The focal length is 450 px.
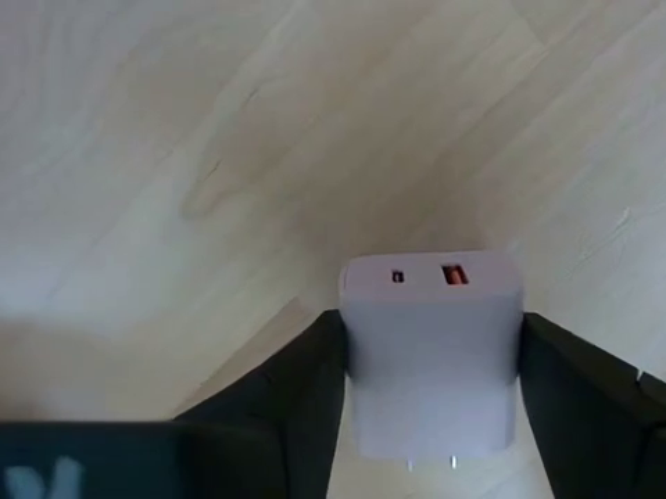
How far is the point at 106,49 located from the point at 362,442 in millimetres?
103

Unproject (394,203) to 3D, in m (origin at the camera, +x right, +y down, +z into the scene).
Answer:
(0.014, -0.011, 0.102)

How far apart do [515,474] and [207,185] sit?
11.9 centimetres

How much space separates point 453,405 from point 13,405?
12.8 cm

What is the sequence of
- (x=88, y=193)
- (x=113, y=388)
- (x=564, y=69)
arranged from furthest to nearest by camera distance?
(x=113, y=388)
(x=88, y=193)
(x=564, y=69)

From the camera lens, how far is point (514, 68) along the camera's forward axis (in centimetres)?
8.9

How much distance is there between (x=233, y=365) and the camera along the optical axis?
12.5 centimetres

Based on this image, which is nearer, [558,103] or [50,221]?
[558,103]

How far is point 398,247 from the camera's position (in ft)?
0.348

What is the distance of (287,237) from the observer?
109 millimetres

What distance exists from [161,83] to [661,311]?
0.421 ft

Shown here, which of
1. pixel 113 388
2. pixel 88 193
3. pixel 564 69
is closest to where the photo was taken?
pixel 564 69

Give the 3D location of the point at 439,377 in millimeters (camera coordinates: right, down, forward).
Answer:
(23, 28, 96)

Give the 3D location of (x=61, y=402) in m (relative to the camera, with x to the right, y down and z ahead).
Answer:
(-0.079, 0.045, 0.137)

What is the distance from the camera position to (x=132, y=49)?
0.322 ft

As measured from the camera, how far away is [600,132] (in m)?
0.091

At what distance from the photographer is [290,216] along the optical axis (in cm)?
10.7

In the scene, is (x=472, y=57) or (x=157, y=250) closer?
(x=472, y=57)

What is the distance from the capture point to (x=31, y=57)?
0.334ft

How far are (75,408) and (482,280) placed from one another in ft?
0.401

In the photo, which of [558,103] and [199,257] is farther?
[199,257]

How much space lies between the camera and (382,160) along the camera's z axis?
0.099 meters

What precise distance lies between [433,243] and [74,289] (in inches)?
3.66
